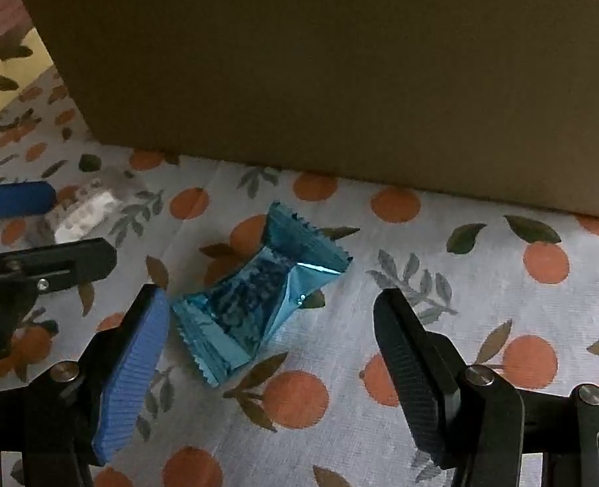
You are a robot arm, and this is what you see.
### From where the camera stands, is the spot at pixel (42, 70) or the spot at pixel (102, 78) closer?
Of the spot at pixel (42, 70) and the spot at pixel (102, 78), nearest the camera position is the spot at pixel (102, 78).

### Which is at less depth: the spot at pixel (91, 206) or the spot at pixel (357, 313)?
Between the spot at pixel (91, 206) and the spot at pixel (357, 313), the one more in the foreground is the spot at pixel (357, 313).

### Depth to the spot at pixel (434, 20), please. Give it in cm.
Relative to the camera, the spot at pixel (434, 20) sits at a depth of 10.7 centimeters.

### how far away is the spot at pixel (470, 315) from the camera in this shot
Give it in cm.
Seen from the camera, the spot at pixel (470, 315) lies at a depth of 13.6 centimeters.

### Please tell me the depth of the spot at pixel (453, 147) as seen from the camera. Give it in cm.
The scene depth at the spot at pixel (453, 147) is 14.6 centimeters.

